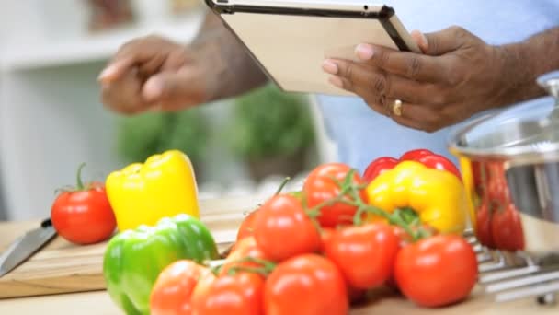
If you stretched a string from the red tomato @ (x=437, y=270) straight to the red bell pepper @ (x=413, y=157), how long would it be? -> 0.23 m
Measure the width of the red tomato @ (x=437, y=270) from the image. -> 0.07 m
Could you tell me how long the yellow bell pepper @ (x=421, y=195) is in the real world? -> 0.09 m
